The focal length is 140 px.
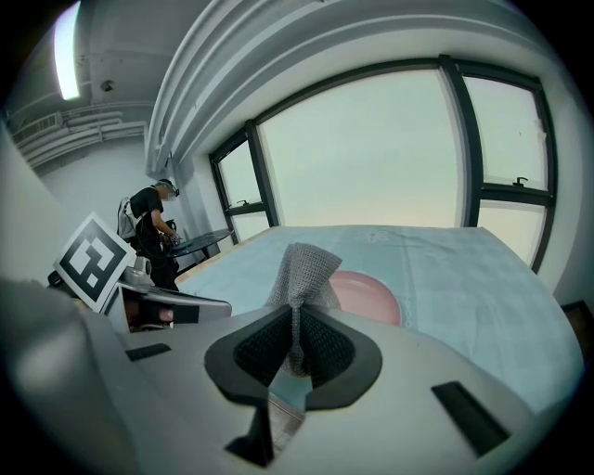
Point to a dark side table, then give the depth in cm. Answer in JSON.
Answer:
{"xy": [200, 244], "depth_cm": 127.4}

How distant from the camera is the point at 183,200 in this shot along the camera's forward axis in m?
2.07

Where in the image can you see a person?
(152, 231)

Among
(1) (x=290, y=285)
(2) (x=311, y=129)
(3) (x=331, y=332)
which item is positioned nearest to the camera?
(3) (x=331, y=332)

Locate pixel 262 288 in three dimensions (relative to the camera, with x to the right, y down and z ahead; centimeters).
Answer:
(-10.4, 16.0, 41.1)

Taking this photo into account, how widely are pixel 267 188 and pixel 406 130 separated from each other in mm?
1275

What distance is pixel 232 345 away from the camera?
0.167ft

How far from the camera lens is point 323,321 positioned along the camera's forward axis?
0.247 ft

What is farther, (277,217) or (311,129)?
(277,217)

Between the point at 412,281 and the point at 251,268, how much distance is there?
0.54 metres

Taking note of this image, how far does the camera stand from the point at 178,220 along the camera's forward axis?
6.634ft

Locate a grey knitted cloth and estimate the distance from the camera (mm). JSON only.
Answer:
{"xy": [301, 268], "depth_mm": 107}

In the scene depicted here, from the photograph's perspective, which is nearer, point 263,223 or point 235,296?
point 235,296

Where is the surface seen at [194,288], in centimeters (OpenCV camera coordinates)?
(-39.0, 20.3, 45.1)

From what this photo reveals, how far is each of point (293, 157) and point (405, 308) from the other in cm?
129.0

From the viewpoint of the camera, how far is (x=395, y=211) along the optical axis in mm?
854

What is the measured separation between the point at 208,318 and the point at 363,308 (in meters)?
0.29

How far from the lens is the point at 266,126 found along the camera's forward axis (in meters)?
1.17

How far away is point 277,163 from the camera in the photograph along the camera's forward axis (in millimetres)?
1286

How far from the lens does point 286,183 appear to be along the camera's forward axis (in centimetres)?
130.9
